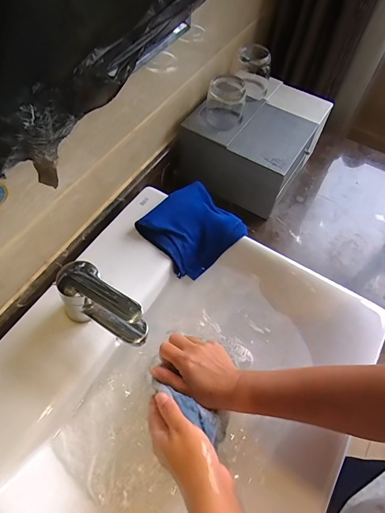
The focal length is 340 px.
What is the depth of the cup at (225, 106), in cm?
66.8
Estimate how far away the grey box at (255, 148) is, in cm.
75.2
